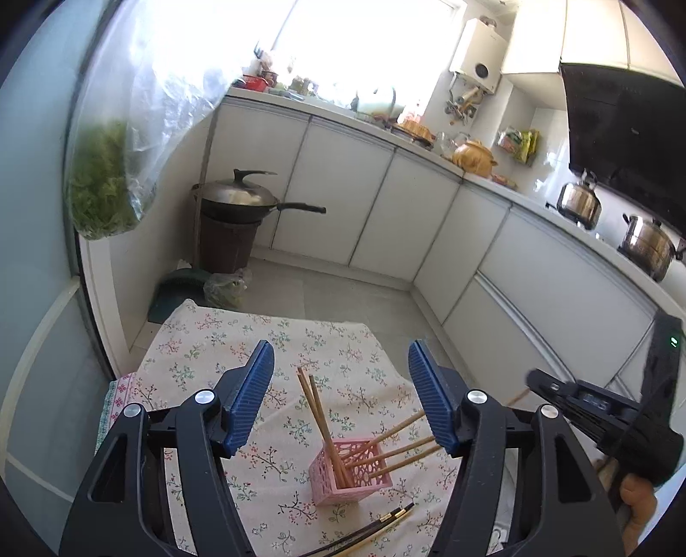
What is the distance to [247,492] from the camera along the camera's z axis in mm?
254

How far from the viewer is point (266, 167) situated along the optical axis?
3.370 feet

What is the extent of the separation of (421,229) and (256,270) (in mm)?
855

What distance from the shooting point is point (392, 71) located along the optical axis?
1.332 meters

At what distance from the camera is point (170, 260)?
0.868 metres

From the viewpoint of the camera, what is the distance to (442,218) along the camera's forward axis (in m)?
1.306

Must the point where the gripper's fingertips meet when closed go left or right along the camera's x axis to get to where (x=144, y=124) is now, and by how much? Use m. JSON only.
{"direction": "left", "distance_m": 0.151}

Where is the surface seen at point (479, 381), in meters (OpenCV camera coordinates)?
(0.536, 0.397, 0.880)

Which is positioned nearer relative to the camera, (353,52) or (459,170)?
(459,170)

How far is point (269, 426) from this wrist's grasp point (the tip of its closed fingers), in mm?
324

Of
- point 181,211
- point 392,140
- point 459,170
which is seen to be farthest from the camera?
point 459,170

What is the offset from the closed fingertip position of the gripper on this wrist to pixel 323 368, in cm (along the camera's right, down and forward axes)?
(-3.8, 14.1, 37.7)

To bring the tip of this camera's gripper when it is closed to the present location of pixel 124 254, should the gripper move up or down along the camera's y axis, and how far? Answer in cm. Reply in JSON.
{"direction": "up", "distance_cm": 9.9}

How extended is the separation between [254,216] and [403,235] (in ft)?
2.533

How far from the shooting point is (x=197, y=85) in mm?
171

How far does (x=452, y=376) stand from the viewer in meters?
0.095

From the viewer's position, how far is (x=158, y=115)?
0.465ft

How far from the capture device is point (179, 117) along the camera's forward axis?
0.167 metres

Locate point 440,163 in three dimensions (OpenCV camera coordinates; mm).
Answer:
(469, -563, 1129)

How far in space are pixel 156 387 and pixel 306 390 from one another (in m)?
0.283

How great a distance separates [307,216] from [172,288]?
673 mm

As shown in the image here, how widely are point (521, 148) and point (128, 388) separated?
2.024 metres

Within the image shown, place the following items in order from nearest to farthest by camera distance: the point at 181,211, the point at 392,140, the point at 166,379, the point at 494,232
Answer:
the point at 166,379, the point at 181,211, the point at 494,232, the point at 392,140

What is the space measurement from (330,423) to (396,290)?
46.68 inches

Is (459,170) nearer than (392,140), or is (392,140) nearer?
(392,140)

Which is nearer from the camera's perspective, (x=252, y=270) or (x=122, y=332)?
(x=122, y=332)

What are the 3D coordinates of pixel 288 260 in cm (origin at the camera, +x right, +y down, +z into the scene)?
(-27.1, -9.9, 131.0)
